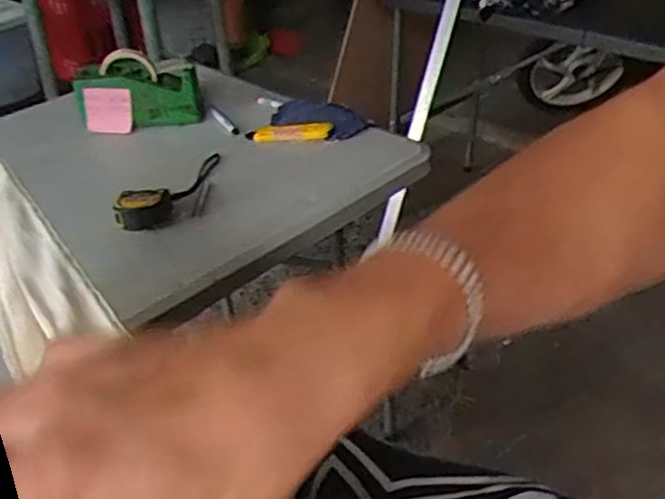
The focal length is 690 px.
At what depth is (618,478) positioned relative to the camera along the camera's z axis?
4.909 feet

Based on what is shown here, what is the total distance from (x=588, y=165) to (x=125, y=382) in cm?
19.3

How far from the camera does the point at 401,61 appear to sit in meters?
2.054

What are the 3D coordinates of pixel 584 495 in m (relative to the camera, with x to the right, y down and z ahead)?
(0.539, 0.527, 1.478)

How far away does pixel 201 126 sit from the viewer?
3.907 feet

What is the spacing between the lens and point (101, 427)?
194mm

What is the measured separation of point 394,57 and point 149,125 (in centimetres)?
101.3

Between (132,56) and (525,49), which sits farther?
(525,49)

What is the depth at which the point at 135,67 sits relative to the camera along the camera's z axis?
1.169 m

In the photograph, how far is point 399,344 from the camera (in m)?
0.222

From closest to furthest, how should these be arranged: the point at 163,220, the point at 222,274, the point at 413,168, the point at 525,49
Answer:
1. the point at 222,274
2. the point at 163,220
3. the point at 413,168
4. the point at 525,49

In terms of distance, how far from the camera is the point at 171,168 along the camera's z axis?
1175 millimetres

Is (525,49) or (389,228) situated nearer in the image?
(389,228)

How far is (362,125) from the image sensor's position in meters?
1.150

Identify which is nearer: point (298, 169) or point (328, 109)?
point (298, 169)

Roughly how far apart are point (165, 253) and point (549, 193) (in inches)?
29.69

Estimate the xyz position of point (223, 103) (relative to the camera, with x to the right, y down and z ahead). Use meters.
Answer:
(-0.197, -0.265, 1.251)

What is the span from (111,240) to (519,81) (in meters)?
2.169

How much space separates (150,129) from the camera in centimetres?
117.1

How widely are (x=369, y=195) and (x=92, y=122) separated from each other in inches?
20.71

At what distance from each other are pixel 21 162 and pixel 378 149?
1.843 ft

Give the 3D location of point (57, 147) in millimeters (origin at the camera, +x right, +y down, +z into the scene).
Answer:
(-445, -165, 1117)

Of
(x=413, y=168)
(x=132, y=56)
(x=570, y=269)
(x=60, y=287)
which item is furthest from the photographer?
(x=132, y=56)
